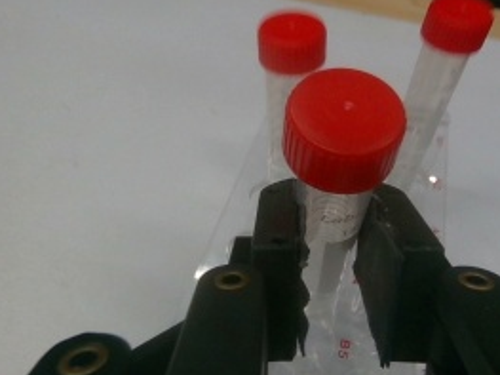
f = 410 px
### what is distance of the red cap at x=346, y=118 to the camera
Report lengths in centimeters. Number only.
6.7

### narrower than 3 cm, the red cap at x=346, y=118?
yes

